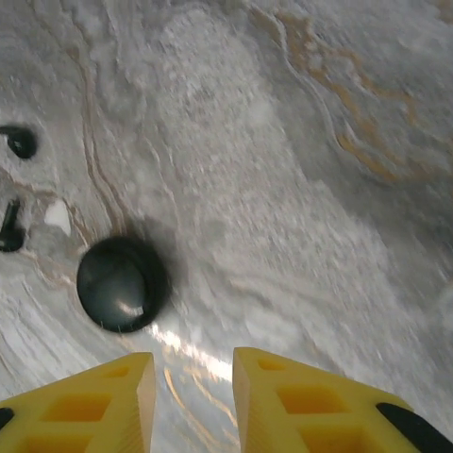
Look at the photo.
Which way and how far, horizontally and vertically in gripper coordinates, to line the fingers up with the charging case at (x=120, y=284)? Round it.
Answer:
left: 1 in, then down: 1 in
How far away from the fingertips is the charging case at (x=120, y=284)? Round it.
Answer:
3 in
